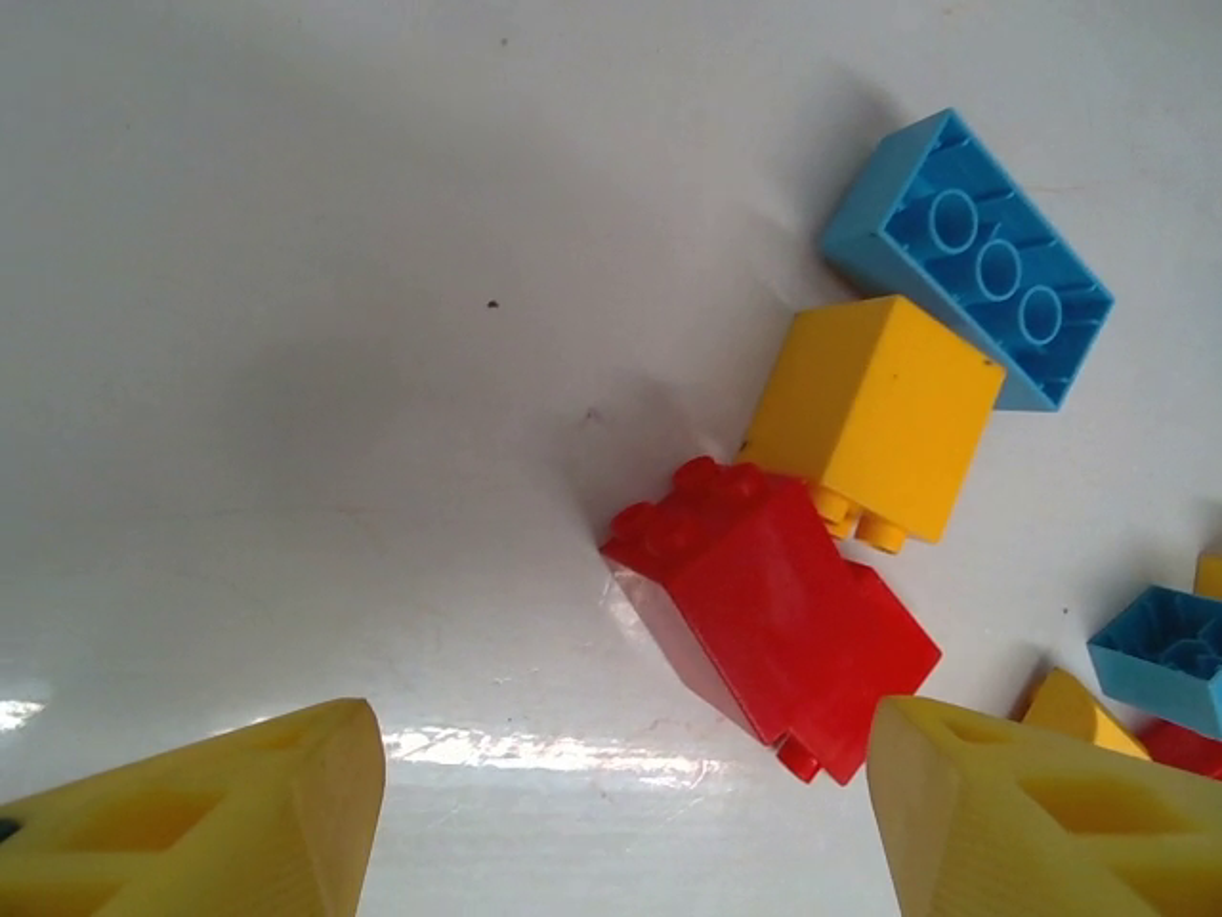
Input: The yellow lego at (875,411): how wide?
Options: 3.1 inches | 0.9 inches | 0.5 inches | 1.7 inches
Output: 1.7 inches
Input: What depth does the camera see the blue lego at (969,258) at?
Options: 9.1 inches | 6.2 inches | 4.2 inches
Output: 6.2 inches
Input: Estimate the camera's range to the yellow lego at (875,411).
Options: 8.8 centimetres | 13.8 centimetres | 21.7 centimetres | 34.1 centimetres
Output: 13.8 centimetres
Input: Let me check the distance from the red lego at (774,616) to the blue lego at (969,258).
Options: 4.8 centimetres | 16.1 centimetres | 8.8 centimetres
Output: 8.8 centimetres
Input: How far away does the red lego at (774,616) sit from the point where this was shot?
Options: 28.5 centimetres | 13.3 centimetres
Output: 13.3 centimetres
